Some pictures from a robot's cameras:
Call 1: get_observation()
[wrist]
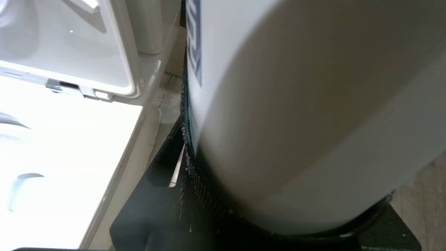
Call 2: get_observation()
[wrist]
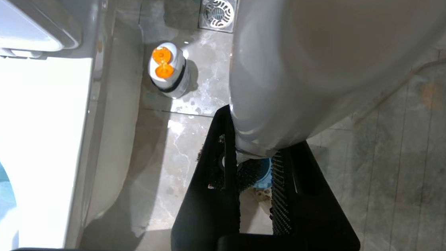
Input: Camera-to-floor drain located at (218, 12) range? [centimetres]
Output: Estimated at 71.8cm.
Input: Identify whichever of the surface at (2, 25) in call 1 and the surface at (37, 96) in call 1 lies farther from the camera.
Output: The surface at (37, 96) in call 1 lies farther out.
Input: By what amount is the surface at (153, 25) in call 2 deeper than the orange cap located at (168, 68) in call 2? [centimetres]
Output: 25.8cm, approximately.
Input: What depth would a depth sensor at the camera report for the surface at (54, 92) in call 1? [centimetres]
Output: About 40.3cm.
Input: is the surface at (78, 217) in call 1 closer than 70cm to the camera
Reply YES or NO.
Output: YES
